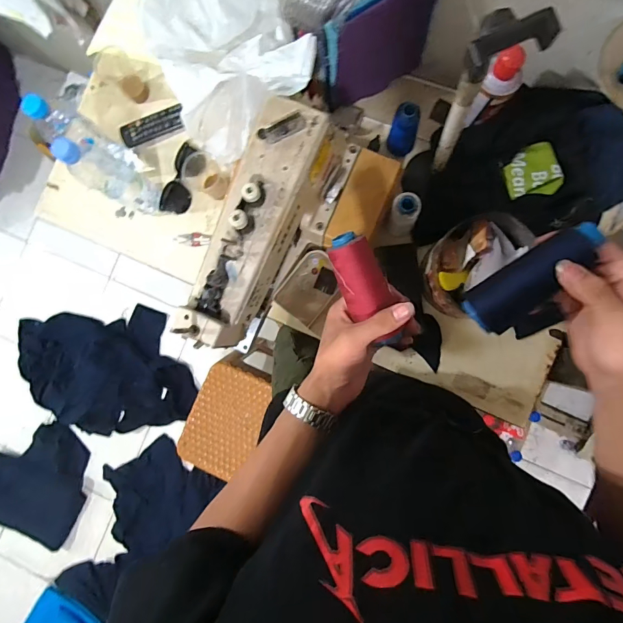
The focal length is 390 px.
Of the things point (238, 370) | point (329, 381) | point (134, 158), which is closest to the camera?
point (329, 381)

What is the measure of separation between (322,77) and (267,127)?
234 millimetres

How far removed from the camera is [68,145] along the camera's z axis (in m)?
0.563

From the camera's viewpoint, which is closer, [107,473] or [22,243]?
[107,473]

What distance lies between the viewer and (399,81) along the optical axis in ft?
2.365

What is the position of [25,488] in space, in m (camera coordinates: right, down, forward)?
(-1.066, 0.657, 1.446)

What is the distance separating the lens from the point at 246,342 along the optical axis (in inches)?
25.19

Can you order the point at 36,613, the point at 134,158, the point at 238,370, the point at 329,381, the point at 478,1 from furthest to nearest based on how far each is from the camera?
the point at 36,613
the point at 238,370
the point at 134,158
the point at 478,1
the point at 329,381

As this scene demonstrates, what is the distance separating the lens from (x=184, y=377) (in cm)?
151.7

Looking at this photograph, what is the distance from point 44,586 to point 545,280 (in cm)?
193.0

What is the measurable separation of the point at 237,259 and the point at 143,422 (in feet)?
4.025

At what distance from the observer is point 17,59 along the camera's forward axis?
5.256 feet

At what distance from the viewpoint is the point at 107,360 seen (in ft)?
4.684

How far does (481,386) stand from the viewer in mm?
706

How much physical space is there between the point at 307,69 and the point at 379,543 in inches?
20.72

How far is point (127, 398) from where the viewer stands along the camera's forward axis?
1.434 metres

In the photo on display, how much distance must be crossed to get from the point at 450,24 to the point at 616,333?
55.3cm

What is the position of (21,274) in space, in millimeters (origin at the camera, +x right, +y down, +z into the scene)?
(-1206, -156, 1616)

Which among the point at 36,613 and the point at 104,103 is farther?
the point at 36,613

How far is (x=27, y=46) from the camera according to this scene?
5.082 feet

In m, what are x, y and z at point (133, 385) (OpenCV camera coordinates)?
(-0.658, 0.275, 1.437)

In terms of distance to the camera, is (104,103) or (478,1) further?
(104,103)

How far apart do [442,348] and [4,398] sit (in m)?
1.629
